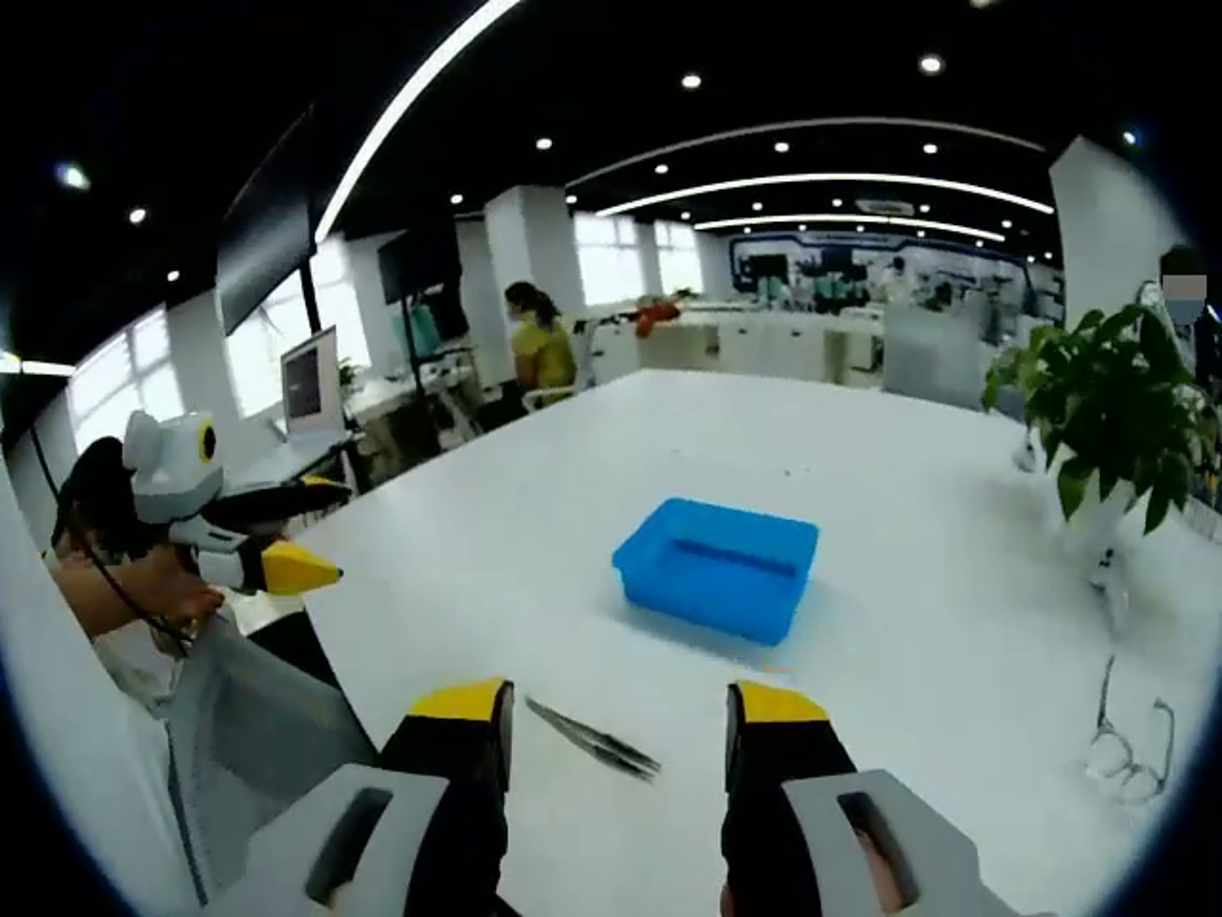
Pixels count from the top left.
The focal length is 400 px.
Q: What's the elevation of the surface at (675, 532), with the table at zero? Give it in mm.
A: It's 17 mm up.
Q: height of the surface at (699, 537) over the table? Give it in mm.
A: Its height is 15 mm.
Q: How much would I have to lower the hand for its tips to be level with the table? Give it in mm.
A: The tips are 161 mm up.
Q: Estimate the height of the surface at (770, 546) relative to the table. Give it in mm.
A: It's 21 mm up.
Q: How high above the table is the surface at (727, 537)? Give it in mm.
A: Its height is 22 mm.
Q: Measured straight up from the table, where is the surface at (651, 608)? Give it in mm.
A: Its height is 0 mm.
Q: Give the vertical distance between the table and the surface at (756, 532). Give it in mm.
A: Its height is 34 mm.
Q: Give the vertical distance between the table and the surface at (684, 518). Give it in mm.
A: It's 35 mm up.
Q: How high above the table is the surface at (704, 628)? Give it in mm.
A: It's 0 mm up.
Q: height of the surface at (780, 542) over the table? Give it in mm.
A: It's 29 mm up.
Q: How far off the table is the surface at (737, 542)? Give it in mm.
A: Its height is 19 mm.
